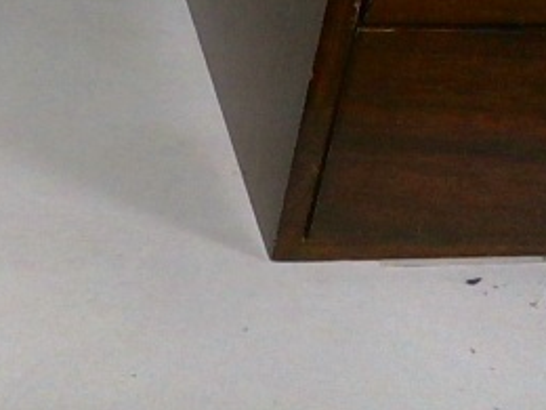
- Tell me the distance from the viewpoint to the spot at pixel (45, 341). Answer in a sentence.
- The spot at pixel (45, 341) sits 11.4 in from the camera.
- Where along the depth axis is the spot at pixel (412, 45), counting from the camera? Answer in a sentence.
- The depth of the spot at pixel (412, 45) is 11.2 in.
- what depth is the spot at pixel (265, 179) at
Answer in a sentence.
- Along the camera's viewing axis, the spot at pixel (265, 179) is 13.4 in out.
- For this image, determine the depth of the spot at pixel (204, 299). Answer in a sentence.
- In camera coordinates, the spot at pixel (204, 299) has a depth of 12.7 in.
- How far would I have to move to get from the spot at pixel (45, 341) to the spot at pixel (412, 45) in a straight line? Answer in a sentence.
- The distance separating the spot at pixel (45, 341) and the spot at pixel (412, 45) is roughly 6.3 in.
- Between the spot at pixel (244, 114) and the spot at pixel (238, 385), what's closest to the camera? Answer in a sentence.
- In the comparison between the spot at pixel (244, 114) and the spot at pixel (238, 385), the closer to the camera is the spot at pixel (238, 385).
- If I drew a straight line from the spot at pixel (204, 299) to the spot at pixel (265, 179), how long would it be? Answer in a sentence.
- The segment joining the spot at pixel (204, 299) and the spot at pixel (265, 179) has a length of 2.1 in.
- Give the depth of the spot at pixel (311, 200) relative to the camera. Answer in a sentence.
- The range from the camera to the spot at pixel (311, 200) is 12.6 in.
